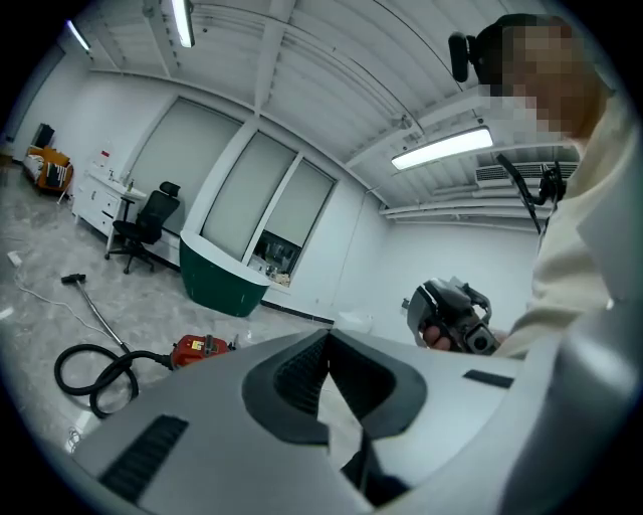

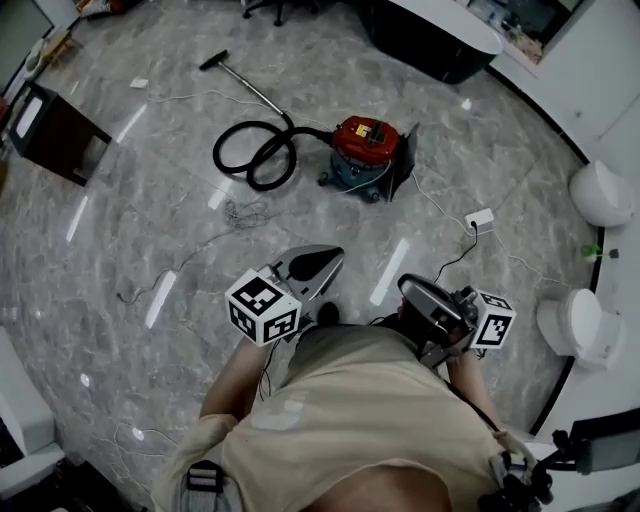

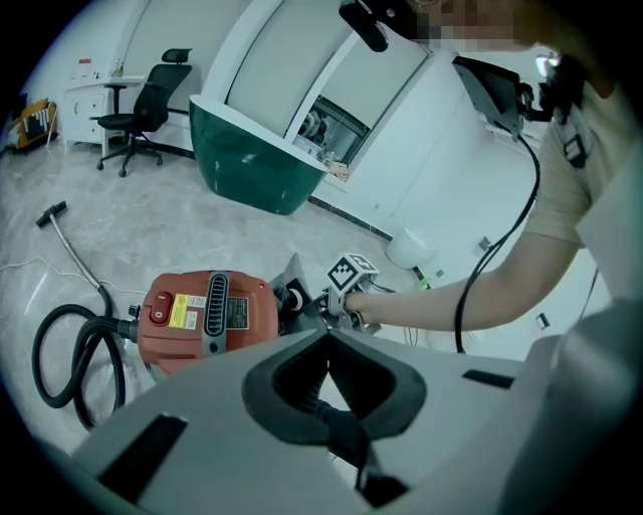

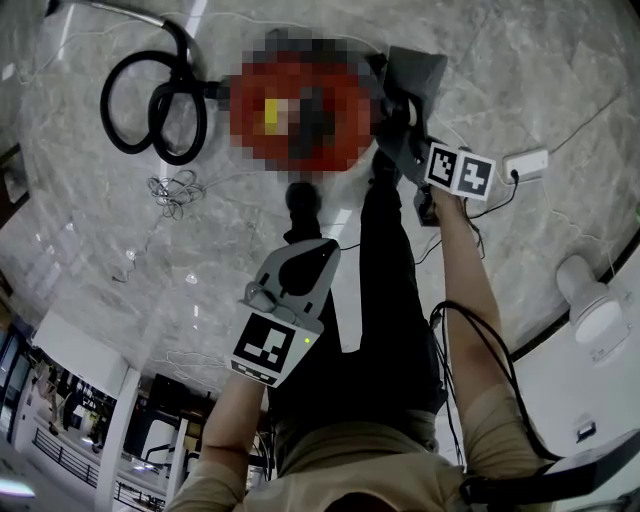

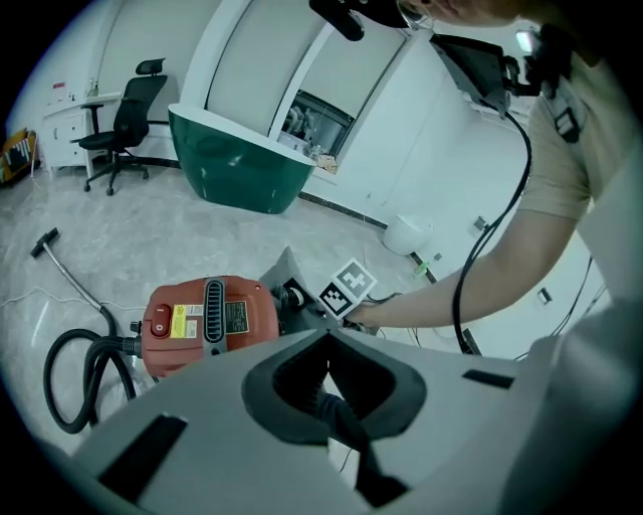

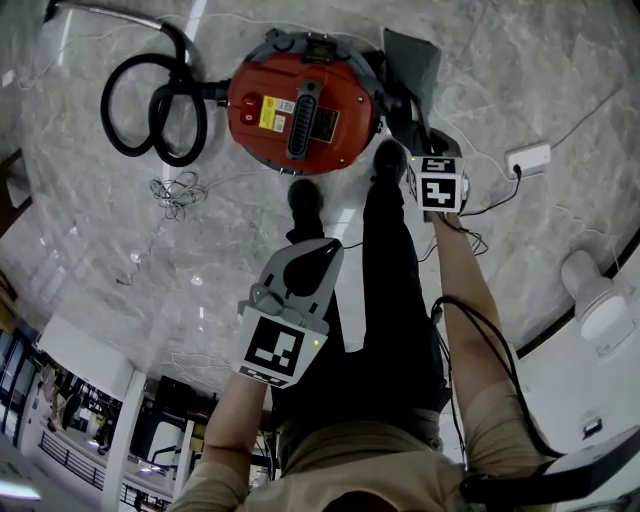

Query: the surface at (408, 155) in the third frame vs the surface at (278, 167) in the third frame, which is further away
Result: The surface at (408, 155) in the third frame.
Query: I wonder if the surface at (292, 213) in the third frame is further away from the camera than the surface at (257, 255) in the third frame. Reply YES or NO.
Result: YES.
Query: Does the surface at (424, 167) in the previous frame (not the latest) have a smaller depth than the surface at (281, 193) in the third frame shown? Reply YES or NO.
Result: NO.
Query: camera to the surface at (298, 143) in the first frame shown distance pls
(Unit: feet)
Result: 7.2 ft.
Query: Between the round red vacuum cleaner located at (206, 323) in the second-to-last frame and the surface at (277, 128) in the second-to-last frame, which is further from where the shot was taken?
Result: The surface at (277, 128) in the second-to-last frame.
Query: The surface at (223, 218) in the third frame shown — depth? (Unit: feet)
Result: 3.0 ft.
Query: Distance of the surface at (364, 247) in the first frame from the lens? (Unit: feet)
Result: 9.7 ft.
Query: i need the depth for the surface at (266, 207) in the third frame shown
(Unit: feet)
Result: 4.0 ft.
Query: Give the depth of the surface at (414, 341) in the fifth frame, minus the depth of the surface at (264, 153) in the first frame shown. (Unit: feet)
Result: -3.8 ft.
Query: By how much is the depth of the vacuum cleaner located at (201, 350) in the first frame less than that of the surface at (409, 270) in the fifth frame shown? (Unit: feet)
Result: 4.2 ft.
